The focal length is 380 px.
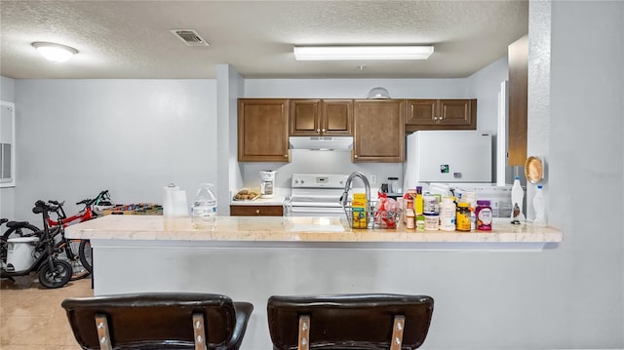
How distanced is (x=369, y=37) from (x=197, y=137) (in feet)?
8.97

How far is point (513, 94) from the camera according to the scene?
277cm

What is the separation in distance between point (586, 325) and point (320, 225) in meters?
1.44

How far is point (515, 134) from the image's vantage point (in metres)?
2.73

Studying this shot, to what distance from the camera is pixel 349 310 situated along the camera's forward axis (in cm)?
107

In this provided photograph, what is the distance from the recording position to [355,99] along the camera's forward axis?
4598mm

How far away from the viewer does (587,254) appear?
1924mm

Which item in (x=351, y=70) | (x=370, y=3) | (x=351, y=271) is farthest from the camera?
(x=351, y=70)

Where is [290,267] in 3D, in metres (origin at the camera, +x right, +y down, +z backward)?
(-0.11, 0.47, -1.94)

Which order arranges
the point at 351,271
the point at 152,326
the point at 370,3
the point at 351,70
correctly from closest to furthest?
the point at 152,326 < the point at 351,271 < the point at 370,3 < the point at 351,70

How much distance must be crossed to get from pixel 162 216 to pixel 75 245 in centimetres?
331

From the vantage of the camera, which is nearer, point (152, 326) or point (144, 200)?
point (152, 326)

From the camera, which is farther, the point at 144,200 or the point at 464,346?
the point at 144,200

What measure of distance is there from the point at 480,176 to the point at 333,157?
5.88ft

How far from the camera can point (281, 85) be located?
491 cm

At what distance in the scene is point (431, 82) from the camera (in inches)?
191

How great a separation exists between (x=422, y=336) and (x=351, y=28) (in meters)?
2.50

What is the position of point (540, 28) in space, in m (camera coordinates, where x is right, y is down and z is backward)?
(1.19, -0.76, -1.99)

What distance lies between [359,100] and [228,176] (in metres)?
1.79

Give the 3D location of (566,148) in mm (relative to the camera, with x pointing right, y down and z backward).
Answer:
(1280, -132, -1912)

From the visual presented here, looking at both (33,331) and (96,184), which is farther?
(96,184)

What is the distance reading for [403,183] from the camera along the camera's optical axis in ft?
16.1

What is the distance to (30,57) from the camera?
12.7 ft
